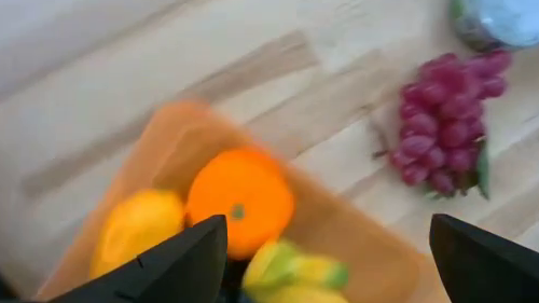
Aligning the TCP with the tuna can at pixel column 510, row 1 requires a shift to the right.
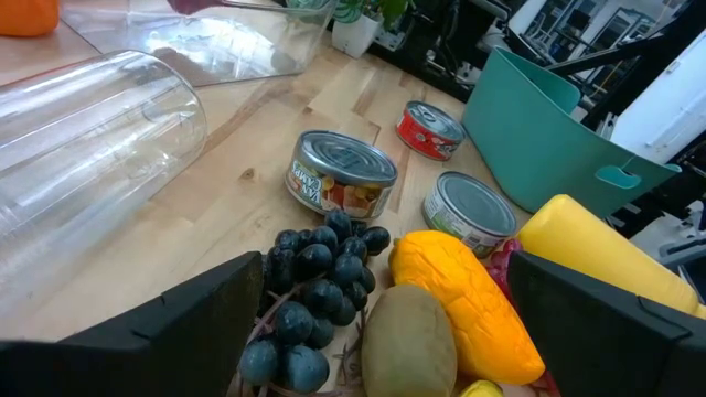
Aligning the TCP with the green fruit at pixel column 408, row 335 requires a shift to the right.
